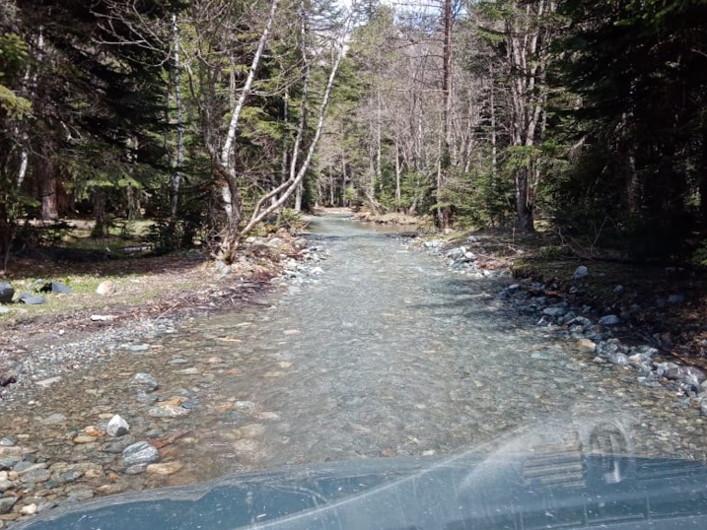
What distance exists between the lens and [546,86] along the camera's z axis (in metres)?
14.7

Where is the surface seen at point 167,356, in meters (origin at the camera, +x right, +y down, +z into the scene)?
(-2.26, 1.10, 7.64)

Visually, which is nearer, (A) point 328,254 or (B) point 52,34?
(B) point 52,34

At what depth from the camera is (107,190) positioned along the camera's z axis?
1856cm

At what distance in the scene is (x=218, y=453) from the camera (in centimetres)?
486

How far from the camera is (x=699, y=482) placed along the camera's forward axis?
2.50 m

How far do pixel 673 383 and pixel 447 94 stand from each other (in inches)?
765

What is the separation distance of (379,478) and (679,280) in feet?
28.6

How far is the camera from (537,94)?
54.9 ft

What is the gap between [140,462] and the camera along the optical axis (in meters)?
4.68

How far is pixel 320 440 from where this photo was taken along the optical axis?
5.13m

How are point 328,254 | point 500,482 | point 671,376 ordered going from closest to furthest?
point 500,482, point 671,376, point 328,254

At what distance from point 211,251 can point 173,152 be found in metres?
6.50

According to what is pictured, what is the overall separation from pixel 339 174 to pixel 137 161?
184 ft

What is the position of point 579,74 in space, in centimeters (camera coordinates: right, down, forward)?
(378, -319, 1028)

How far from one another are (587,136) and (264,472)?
10.3 metres

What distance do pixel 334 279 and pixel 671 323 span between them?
25.0ft

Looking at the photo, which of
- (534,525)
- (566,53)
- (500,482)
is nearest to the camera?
(534,525)

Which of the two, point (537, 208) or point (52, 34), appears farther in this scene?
point (537, 208)

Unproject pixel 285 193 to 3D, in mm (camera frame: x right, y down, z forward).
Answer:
(-1718, -1820, 15764)

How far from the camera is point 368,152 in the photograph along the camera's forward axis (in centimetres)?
5347

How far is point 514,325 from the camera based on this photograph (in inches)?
374

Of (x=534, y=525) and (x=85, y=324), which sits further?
(x=85, y=324)
